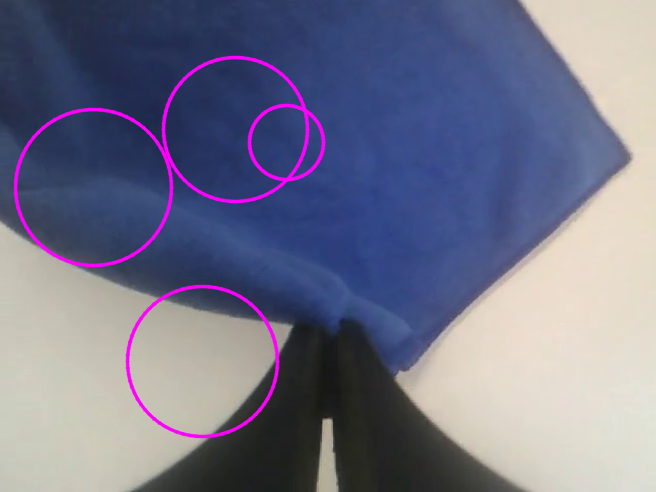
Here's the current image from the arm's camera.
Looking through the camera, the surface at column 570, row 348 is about 286 millimetres away.
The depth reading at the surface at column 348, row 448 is 71 millimetres.
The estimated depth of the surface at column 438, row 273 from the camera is 261 millimetres.
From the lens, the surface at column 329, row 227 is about 248 millimetres away.
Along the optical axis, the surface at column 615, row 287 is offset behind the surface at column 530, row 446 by 49 millimetres.
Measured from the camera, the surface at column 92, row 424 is 205 millimetres away.
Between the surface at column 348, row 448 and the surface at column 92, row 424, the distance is 173 millimetres.
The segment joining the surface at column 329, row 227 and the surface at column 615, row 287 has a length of 188 millimetres.
